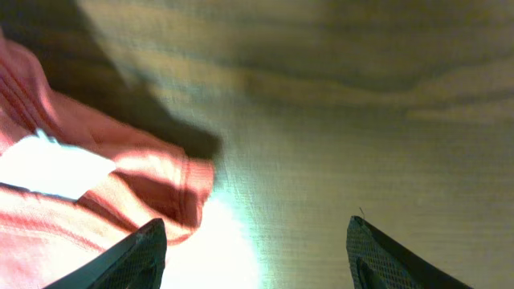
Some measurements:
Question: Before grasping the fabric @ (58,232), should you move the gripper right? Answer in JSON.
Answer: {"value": false}

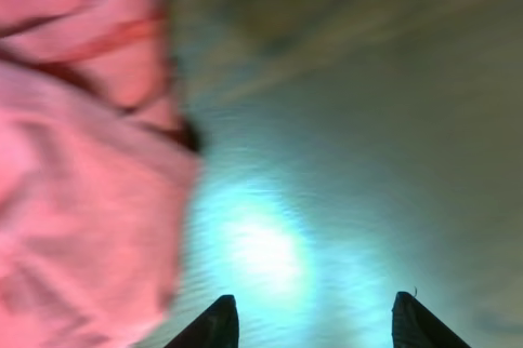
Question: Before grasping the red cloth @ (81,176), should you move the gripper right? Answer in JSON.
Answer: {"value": false}

